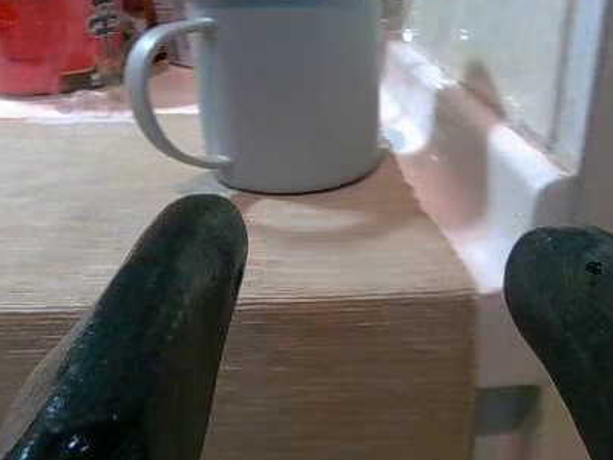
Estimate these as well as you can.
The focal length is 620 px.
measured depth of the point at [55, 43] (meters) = 0.431
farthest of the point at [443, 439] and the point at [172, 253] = point at [443, 439]
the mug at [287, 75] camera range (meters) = 0.230
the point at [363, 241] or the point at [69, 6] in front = point at [363, 241]
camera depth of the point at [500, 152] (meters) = 0.198
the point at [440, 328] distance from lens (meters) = 0.187
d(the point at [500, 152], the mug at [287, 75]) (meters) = 0.084
